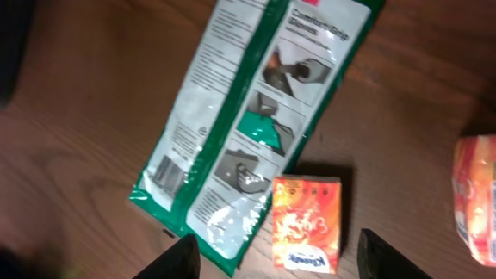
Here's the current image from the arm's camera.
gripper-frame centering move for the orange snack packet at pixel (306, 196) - right by 2.5 cm, down by 4.6 cm
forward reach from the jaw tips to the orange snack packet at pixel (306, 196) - 10.8 cm
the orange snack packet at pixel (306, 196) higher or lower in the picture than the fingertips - higher
